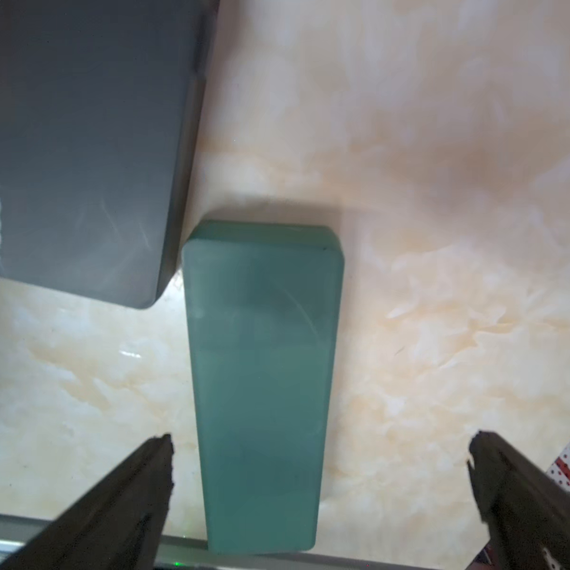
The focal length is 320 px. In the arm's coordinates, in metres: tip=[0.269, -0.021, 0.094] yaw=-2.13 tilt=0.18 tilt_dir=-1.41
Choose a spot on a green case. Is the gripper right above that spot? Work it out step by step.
Green case: pixel (265, 375)
Spot straight below the gripper: (303, 350)
Offset right in the picture ≈ -0.019 m
Offset up in the picture ≈ -0.012 m
Picture right, in the arm's axes = (cos(yaw), sin(yaw)) = (cos(-2.13), sin(-2.13)) = (-0.531, -0.848)
Picture up, in the arm's axes = (-sin(yaw), cos(yaw)) = (0.848, -0.531)
Move = offset right * picture right + offset up * picture up = -0.019 * (-0.531, -0.848) + (-0.012) * (0.848, -0.531) = (0.000, 0.022) m
New position = tip + move = (0.269, -0.021) + (0.000, 0.022) = (0.269, 0.001) m
Length of the move = sqrt(0.000^2 + 0.022^2) = 0.022 m
Lined up (within 0.02 m)? 0.022 >= 0.02, so no
